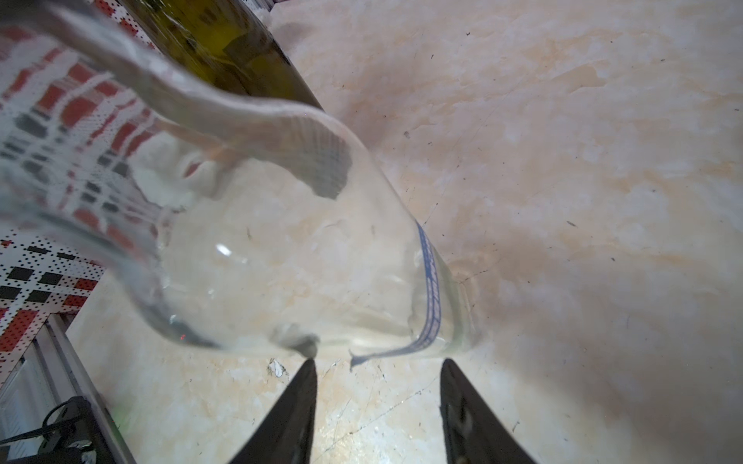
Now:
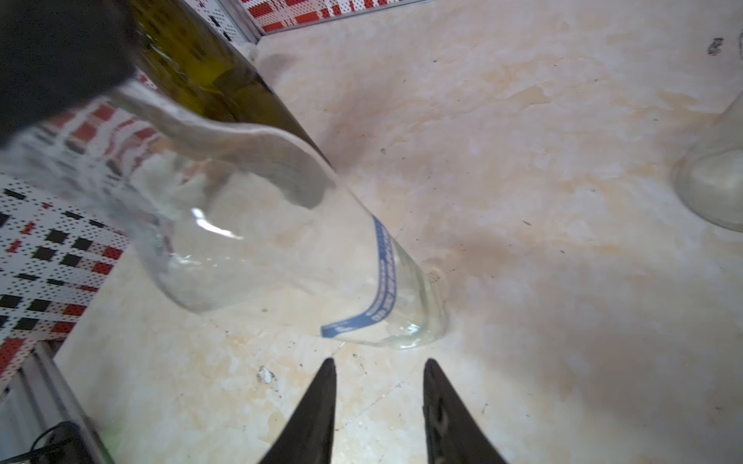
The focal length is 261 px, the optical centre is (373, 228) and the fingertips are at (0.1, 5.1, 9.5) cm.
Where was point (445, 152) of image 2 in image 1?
[478, 138]
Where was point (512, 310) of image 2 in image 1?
[551, 321]
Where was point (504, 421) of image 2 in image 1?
[537, 443]
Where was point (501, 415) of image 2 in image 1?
[534, 436]
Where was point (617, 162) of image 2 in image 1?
[685, 158]
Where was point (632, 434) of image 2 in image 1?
out of view
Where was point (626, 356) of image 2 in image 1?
[686, 384]
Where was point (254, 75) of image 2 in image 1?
[270, 42]
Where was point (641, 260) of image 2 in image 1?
[710, 275]
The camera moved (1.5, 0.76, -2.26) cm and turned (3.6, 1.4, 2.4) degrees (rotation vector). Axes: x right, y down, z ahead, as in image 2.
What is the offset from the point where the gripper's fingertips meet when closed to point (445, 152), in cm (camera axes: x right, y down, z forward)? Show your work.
Same point in image 1: (478, 138)
Lens distortion: small
Corrected for the turn = (478, 138) rotated by (-3.6, -1.4, -2.4) degrees = (465, 153)
Disparity in x = 465 − 445 = 20 px
Pixels from centre = 465 − 373 = 92 px
Depth = (focal length × move right − pixels from centre × move ahead) ÷ disparity = (261 × 1.5 − 92 × (-2.26)) ÷ 20 = (391.5 − (-207.92)) ÷ 20 = 599.42 ÷ 20 = 30.0 cm
Right of the camera ≈ 8.3 cm
Down from the camera ≈ -8.2 cm
From the fingertips = (right, down, depth) − fingertips = (8.3, -8.2, 30.0) − (0.1, 5.1, 9.5) = (8.2, -13.3, 20.5) cm
If I closed now, would that point be between the fingertips? no
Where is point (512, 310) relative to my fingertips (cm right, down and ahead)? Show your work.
Same point in image 1: (551, 321)
Lens distortion: small
Corrected for the turn = (551, 321) rotated by (-3.6, -1.4, -2.4) degrees = (550, 331)
Disparity in x = 550 − 512 = 38 px
Pixels from centre = 550 − 373 = 177 px
Depth = (focal length × move right − pixels from centre × move ahead) ÷ disparity = (261 × 1.5 − 177 × (-2.26)) ÷ 38 = (391.5 − (-400.02)) ÷ 38 = 791.52 ÷ 38 = 20.8 cm
Right of the camera ≈ 11.1 cm
Down from the camera ≈ 6.2 cm
From the fingertips = (right, down, depth) − fingertips = (11.1, 6.2, 20.8) − (0.1, 5.1, 9.5) = (11.0, 1.1, 11.3) cm
If I closed now, would that point be between the fingertips? no
